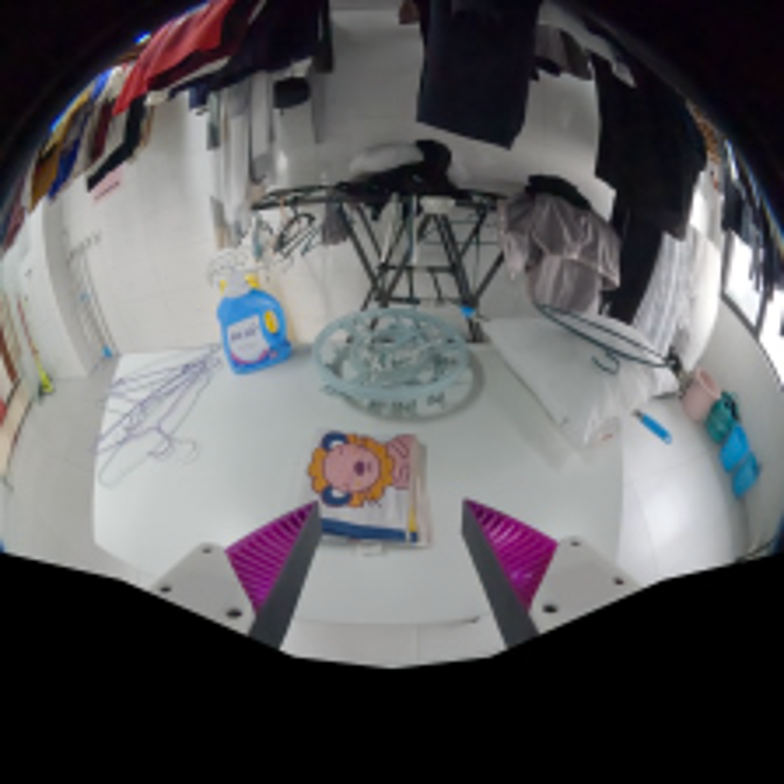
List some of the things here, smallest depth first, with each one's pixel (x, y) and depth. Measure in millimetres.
cartoon lion book: [365, 488]; 441 mm
blue detergent bottle: [253, 327]; 597 mm
round plastic drying rack: [379, 358]; 654 mm
gray hanging garment: [568, 257]; 938 mm
gray hanging garment: [334, 229]; 1222 mm
black folding rack: [383, 274]; 1490 mm

